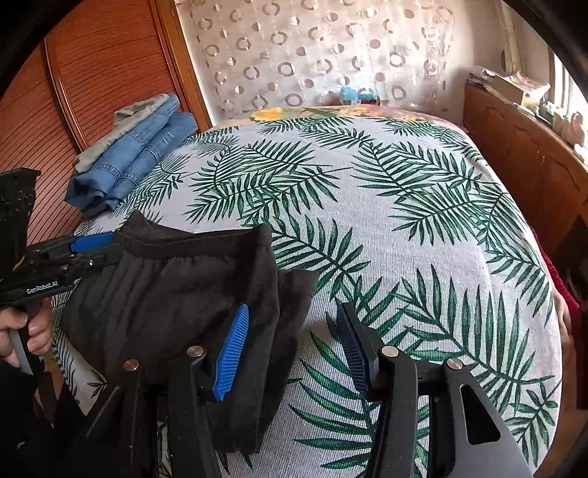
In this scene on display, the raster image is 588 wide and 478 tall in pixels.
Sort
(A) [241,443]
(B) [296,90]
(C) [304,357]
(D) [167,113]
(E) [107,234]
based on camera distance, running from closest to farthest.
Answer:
(A) [241,443], (C) [304,357], (E) [107,234], (D) [167,113], (B) [296,90]

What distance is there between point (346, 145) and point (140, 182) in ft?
1.12

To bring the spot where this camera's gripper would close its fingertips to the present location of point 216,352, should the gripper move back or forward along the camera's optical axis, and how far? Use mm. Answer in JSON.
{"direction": "back", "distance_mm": 49}

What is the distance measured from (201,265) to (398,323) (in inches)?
5.49

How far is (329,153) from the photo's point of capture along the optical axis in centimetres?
25.1

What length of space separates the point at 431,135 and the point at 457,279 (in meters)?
0.25

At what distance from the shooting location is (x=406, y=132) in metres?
0.27

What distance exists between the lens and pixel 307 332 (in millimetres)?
130

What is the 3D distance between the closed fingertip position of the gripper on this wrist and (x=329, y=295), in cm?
2.9

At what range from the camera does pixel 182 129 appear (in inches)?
14.99

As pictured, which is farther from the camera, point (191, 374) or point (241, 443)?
point (241, 443)

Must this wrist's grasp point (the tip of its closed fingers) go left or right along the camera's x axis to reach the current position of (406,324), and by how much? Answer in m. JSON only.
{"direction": "right", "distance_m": 0.066}

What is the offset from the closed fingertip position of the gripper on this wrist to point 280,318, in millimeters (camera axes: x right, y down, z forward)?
(-7, 0, 3)

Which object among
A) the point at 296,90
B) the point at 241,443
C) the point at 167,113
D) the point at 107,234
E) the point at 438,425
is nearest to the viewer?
the point at 438,425

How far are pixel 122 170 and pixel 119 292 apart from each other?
0.26 metres

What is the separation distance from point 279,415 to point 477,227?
0.672 feet

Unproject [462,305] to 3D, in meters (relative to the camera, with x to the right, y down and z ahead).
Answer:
(0.110, 0.032, 0.117)

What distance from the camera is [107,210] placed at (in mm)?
304

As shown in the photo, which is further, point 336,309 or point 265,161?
point 265,161

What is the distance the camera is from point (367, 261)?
15.2cm

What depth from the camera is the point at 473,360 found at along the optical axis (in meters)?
0.10

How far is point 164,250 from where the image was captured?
17.3 centimetres

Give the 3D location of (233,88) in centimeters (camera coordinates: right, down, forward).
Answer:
(-52.7, -153.5, 169.4)

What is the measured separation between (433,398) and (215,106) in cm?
250.0

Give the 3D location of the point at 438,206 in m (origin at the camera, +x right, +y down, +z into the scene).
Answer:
(0.130, -0.043, 0.173)

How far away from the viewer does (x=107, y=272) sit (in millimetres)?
161
